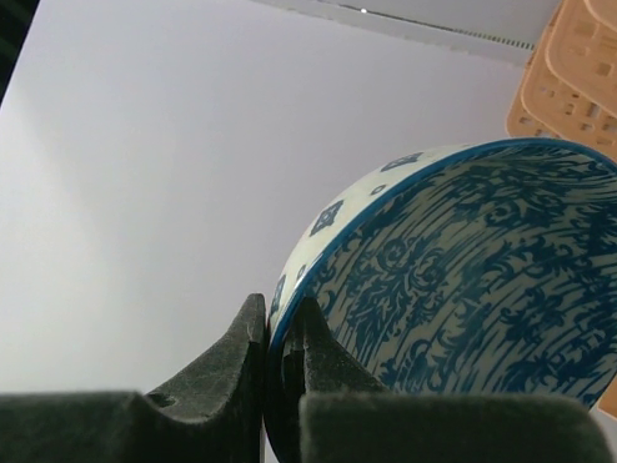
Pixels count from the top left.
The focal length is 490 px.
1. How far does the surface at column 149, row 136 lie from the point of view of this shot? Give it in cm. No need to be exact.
Roughly 63 cm.
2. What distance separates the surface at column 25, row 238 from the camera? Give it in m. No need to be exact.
Roughly 0.64 m.
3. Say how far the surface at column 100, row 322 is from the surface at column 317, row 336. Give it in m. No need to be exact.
Roughly 0.57 m.
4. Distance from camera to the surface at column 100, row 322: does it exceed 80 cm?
Nope.
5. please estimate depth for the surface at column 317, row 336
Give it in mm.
Roughly 106 mm.
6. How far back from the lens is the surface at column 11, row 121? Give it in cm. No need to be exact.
Roughly 67 cm.
